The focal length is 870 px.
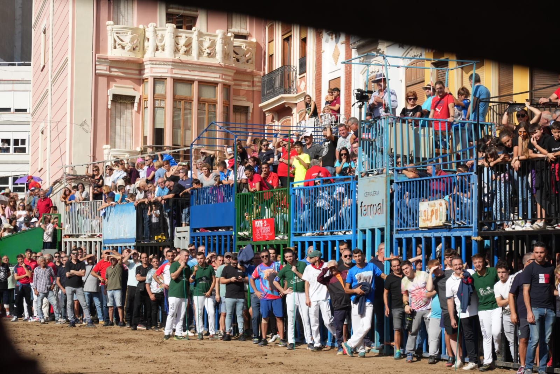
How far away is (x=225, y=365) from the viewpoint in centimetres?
1495

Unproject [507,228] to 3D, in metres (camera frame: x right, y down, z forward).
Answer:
(3.62, 0.66, 13.85)

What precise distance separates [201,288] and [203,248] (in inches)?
36.9

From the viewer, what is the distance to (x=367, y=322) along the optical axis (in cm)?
1569

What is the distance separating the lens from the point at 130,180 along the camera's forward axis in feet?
93.8

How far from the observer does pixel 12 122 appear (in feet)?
196

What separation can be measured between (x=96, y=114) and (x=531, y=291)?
2750cm

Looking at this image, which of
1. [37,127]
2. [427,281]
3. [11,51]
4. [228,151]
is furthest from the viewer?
[37,127]

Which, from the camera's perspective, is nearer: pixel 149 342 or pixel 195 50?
pixel 149 342

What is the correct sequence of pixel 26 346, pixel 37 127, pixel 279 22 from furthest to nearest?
pixel 37 127 → pixel 26 346 → pixel 279 22

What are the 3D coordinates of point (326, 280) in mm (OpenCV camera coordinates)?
(889, 1790, 16703)

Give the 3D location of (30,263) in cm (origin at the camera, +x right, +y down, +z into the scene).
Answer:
(-798, 245, 2794)

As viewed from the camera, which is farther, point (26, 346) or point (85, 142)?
point (85, 142)

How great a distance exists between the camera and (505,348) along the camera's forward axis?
13516mm

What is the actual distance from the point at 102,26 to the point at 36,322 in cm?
1513

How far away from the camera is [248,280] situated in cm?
2002

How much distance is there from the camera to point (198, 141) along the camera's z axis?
3669 centimetres

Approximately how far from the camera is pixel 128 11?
124 ft

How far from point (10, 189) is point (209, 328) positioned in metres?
41.6

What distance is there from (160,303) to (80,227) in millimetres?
7998

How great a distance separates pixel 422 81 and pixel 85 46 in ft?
55.4

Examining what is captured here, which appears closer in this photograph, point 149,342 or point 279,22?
point 279,22

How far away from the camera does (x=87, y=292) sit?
81.7 ft
